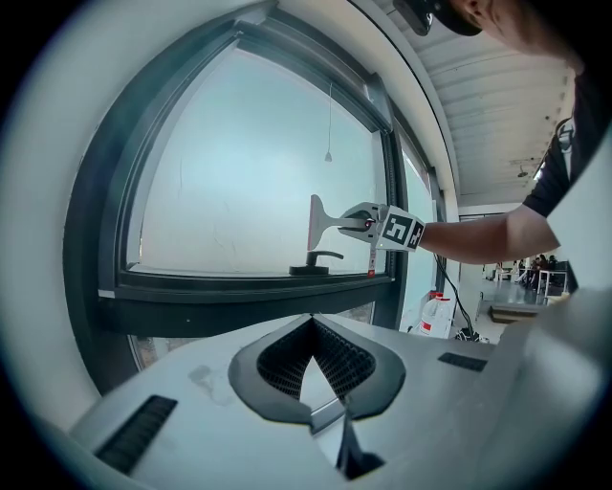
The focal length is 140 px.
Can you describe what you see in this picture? A fisheye view past a gripper's jaws shows a person's arm reaching toward a dark-framed window, with a pale, flat-bladed tool held up near the glass.
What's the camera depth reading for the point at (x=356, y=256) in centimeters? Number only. 52.7
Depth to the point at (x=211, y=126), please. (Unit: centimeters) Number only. 24.7
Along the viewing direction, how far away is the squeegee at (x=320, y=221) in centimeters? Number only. 37.2
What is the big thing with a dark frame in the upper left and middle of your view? A window
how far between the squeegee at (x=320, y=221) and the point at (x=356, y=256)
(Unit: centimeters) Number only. 23.8
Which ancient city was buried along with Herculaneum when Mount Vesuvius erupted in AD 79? Pompeii
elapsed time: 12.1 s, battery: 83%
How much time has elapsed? The elapsed time is 12.1 s.
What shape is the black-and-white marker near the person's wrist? It is roughly square.
